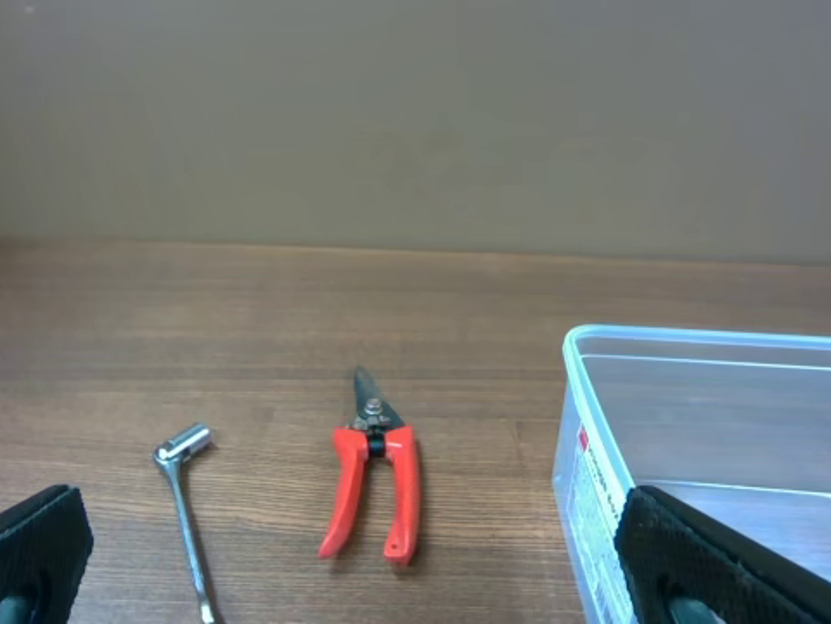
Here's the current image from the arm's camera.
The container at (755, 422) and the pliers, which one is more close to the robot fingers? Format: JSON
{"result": "pliers"}
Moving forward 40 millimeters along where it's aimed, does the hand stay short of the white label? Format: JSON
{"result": true}
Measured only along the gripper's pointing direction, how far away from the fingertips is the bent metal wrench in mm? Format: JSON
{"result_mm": 200}
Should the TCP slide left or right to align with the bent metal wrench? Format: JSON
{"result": "left"}
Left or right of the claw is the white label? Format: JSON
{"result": "right"}
